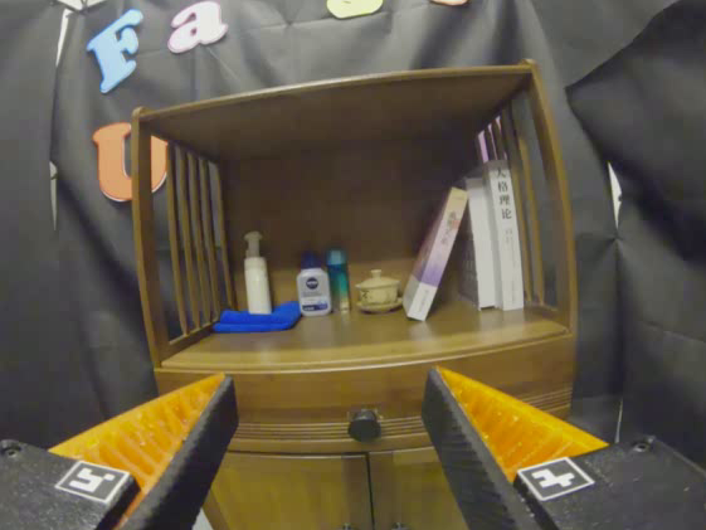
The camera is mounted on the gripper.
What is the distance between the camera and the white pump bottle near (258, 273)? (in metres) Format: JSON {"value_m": 0.78}
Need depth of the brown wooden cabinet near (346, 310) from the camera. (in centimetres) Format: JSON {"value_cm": 79}
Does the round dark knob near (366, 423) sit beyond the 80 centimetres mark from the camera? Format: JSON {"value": false}
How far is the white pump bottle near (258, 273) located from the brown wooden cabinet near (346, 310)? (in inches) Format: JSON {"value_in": 8}
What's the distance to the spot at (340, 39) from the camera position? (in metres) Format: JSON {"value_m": 1.13}
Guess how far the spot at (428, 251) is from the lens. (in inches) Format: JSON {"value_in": 26}
